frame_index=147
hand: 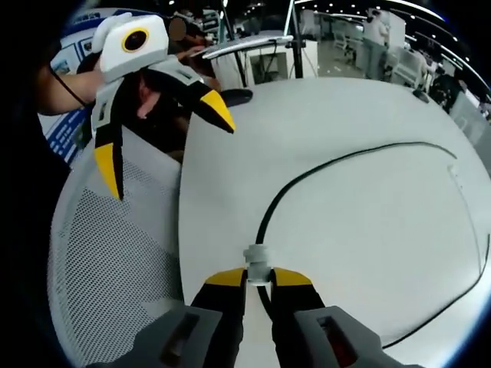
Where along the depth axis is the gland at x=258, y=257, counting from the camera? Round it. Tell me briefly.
The gland at x=258, y=257 is at a depth of 11 cm.
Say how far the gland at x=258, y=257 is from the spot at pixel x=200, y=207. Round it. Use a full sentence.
The Euclidean distance from the gland at x=258, y=257 to the spot at pixel x=200, y=207 measures 14 cm.
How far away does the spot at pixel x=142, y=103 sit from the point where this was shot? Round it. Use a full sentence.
The z-distance from the camera to the spot at pixel x=142, y=103 is 15 cm.
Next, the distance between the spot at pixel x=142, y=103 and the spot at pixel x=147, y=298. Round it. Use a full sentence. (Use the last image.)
The direct distance between the spot at pixel x=142, y=103 and the spot at pixel x=147, y=298 works out to 26 cm.
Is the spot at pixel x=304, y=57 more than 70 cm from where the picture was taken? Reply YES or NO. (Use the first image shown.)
YES
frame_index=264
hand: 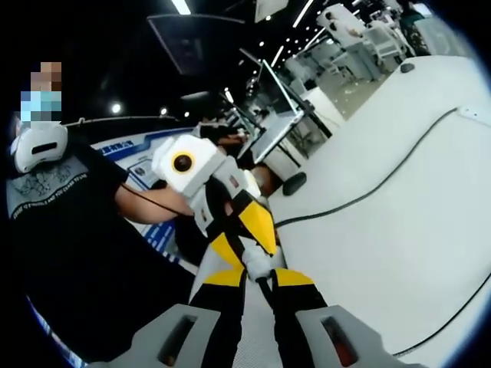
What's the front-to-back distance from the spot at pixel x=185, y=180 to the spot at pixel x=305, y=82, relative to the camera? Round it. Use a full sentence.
Relative to the camera, the spot at pixel x=305, y=82 is deeper than the spot at pixel x=185, y=180 by 408 cm.
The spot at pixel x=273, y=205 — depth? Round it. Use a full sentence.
The z-distance from the camera to the spot at pixel x=273, y=205 is 58 cm.
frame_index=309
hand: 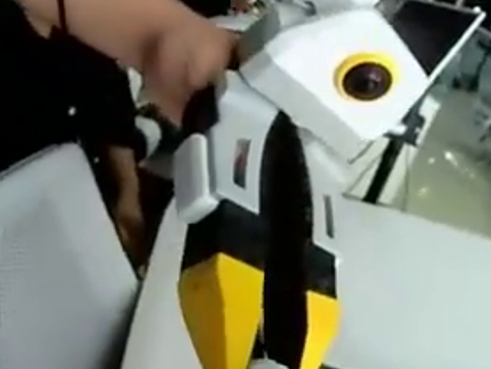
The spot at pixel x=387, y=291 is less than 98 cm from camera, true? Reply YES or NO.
YES
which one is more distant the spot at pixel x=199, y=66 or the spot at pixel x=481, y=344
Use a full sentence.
Between the spot at pixel x=199, y=66 and the spot at pixel x=481, y=344, the one lying at greater depth is the spot at pixel x=481, y=344.
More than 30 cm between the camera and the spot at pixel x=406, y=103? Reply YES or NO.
NO
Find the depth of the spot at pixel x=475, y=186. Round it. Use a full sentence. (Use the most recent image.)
The spot at pixel x=475, y=186 has a depth from the camera of 308 cm.
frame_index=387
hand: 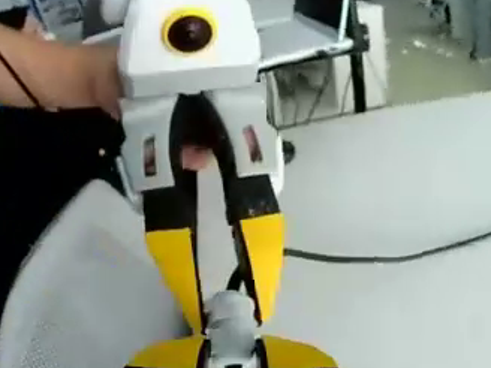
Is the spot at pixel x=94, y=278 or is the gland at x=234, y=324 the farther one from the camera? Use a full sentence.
Ranking the spot at pixel x=94, y=278 and the gland at x=234, y=324 by depth, the farther comes out as the spot at pixel x=94, y=278.
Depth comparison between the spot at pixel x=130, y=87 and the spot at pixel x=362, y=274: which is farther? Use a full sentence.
In terms of distance to the camera, between the spot at pixel x=130, y=87 and the spot at pixel x=362, y=274 the larger belongs to the spot at pixel x=362, y=274.
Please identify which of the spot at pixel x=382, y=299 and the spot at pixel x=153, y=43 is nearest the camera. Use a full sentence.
Of the spot at pixel x=382, y=299 and the spot at pixel x=153, y=43, the camera is closer to the spot at pixel x=153, y=43.
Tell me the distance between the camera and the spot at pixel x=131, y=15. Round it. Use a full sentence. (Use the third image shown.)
The z-distance from the camera to the spot at pixel x=131, y=15 is 22 cm.
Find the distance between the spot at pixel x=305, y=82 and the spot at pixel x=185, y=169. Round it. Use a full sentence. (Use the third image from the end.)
The 3D distance between the spot at pixel x=305, y=82 and the spot at pixel x=185, y=169 comes to 569 cm.
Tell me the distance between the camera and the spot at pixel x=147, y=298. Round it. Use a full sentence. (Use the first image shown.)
The distance from the camera to the spot at pixel x=147, y=298 is 15 cm.
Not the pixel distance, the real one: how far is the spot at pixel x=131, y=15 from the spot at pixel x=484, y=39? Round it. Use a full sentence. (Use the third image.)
The straight-line distance between the spot at pixel x=131, y=15 and the spot at pixel x=484, y=39 is 595 cm.
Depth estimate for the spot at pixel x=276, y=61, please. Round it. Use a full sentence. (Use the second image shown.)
The spot at pixel x=276, y=61 is at a depth of 391 cm.
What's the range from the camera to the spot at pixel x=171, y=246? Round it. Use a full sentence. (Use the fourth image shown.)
The spot at pixel x=171, y=246 is at a depth of 13 cm.
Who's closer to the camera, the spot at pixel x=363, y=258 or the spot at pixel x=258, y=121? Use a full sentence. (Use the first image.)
Weighing the spot at pixel x=363, y=258 against the spot at pixel x=258, y=121 for camera distance, the nearer is the spot at pixel x=363, y=258.
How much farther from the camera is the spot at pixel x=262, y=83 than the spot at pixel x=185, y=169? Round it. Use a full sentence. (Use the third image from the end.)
The extra depth of the spot at pixel x=262, y=83 over the spot at pixel x=185, y=169 is 47 cm.
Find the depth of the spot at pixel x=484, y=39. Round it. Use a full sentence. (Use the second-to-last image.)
The spot at pixel x=484, y=39 appears at a camera distance of 447 cm.
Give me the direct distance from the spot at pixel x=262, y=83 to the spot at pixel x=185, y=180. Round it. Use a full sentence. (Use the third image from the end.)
The distance from the spot at pixel x=262, y=83 to the spot at pixel x=185, y=180 is 69 cm.
